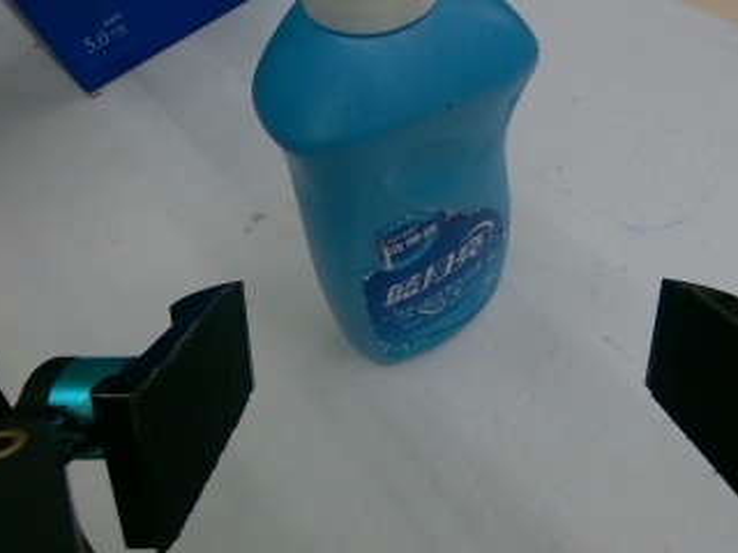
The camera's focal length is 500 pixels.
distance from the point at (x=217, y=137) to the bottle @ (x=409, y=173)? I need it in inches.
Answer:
9.6 inches
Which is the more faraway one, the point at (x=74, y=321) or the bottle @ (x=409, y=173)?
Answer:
The point at (x=74, y=321)
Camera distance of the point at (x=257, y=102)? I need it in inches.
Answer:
5.6 inches
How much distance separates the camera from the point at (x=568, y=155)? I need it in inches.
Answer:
12.1 inches
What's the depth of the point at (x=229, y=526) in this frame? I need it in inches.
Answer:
9.0 inches
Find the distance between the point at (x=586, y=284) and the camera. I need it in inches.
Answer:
10.4 inches
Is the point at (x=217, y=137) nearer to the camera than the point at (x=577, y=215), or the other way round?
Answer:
The point at (x=577, y=215)
